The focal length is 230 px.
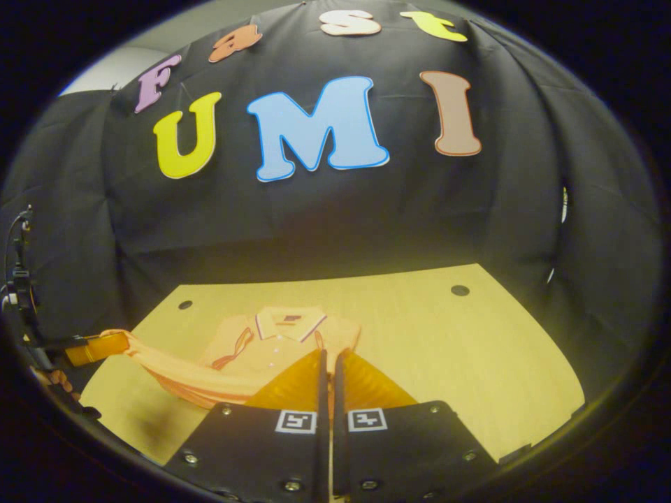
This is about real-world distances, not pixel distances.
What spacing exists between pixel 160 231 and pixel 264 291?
0.48 meters

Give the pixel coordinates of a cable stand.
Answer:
[20,280]

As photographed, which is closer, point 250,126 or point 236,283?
point 250,126

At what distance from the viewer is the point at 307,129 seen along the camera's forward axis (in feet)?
1.58

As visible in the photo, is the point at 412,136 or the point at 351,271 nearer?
the point at 412,136

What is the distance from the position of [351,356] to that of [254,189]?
1.833ft

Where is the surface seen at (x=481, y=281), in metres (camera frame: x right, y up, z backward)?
(0.444, -0.100, -0.565)

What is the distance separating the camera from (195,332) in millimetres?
466

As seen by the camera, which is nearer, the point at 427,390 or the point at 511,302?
the point at 427,390

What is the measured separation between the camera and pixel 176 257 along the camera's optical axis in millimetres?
674

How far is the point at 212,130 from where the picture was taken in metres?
0.47

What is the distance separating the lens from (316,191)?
1.846 ft

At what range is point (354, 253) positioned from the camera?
65.4 centimetres

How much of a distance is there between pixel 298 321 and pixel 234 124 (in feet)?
2.03

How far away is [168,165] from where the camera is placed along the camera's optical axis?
1.683 ft

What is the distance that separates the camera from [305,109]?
457 mm

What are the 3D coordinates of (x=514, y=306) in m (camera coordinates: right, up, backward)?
(0.475, -0.158, -0.429)

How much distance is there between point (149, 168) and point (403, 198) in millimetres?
840
